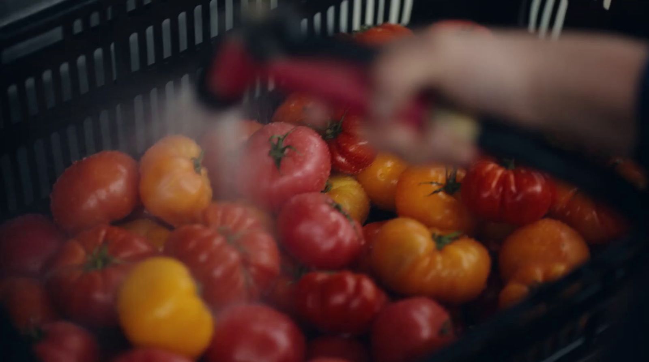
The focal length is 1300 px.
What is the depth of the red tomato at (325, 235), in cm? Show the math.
Endpoints: (277, 230), (362, 230)
Actual size ≈ 7.5 cm
Size in pixels = 362 - 277 = 85 px
Distance from the camera = focal length × actual size / size in pixels = 1300 × 7.5 / 85 = 114.7 cm
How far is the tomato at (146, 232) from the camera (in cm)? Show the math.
Endpoints: (122, 223), (162, 249)
Actual size ≈ 4.3 cm
Size in pixels = √((162 - 122)² + (249 - 223)²) = 48 px
Distance from the camera = focal length × actual size / size in pixels = 1300 × 4.3 / 48 = 116.5 cm
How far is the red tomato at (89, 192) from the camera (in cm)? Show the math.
Endpoints: (50, 195), (138, 195)
Actual size ≈ 7.9 cm
Size in pixels = 138 - 50 = 88 px
Distance from the camera = focal length × actual size / size in pixels = 1300 × 7.9 / 88 = 116.7 cm
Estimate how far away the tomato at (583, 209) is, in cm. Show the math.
Endpoints: (555, 184), (626, 231)
Actual size ≈ 7.9 cm
Size in pixels = √((626 - 555)² + (231 - 184)²) = 85 px
Distance from the camera = focal length × actual size / size in pixels = 1300 × 7.9 / 85 = 120.8 cm
